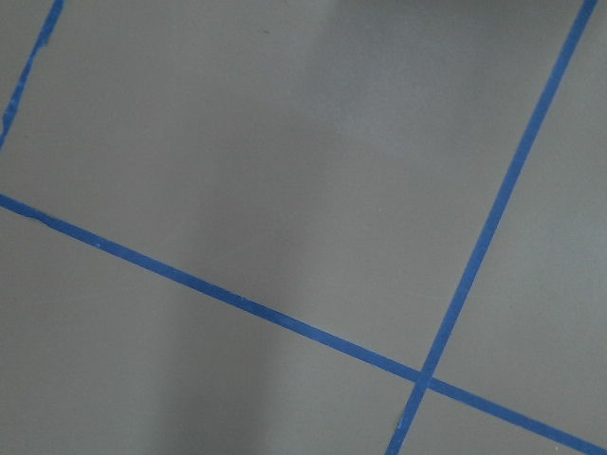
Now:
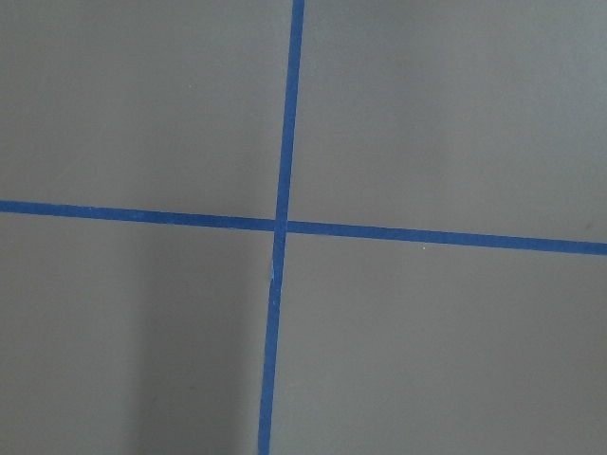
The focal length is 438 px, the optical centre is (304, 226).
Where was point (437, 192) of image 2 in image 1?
[589, 399]
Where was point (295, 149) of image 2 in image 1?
[463, 308]
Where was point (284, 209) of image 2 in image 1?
[432, 365]
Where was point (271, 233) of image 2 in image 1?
[411, 383]
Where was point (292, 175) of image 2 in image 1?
[451, 333]
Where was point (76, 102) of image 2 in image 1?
[260, 188]
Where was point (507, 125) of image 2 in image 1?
out of view
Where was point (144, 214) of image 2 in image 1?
[293, 322]
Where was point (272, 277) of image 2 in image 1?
[398, 426]
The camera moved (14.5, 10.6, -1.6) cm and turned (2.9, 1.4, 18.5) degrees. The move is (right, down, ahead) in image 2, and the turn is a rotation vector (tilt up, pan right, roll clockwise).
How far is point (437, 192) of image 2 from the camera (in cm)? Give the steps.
Match in image 1: (589, 399)
Lens distortion: small
With the camera's turn undone = (589, 399) rotated by (-2.9, -1.4, -18.5) degrees = (622, 323)
Parallax in x = 622 - 437 = 185 px
Pixels from centre = 622 - 304 = 318 px
Depth = (focal length * move right - pixels from centre * move ahead) / parallax = (438 * 14.5 - 318 * (-1.6)) / 185 = (6351 - (-508.8)) / 185 = 6859.8 / 185 = 37.1 cm
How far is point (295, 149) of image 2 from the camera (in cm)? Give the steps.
Match in image 1: (463, 308)
Lens distortion: small
With the camera's turn undone = (463, 308) rotated by (-2.9, -1.4, -18.5) degrees = (474, 277)
Parallax in x = 474 - 295 = 179 px
Pixels from centre = 474 - 304 = 170 px
Depth = (focal length * move right - pixels from centre * move ahead) / parallax = (438 * 14.5 - 170 * (-1.6)) / 179 = (6351 - (-272)) / 179 = 6623 / 179 = 37.0 cm
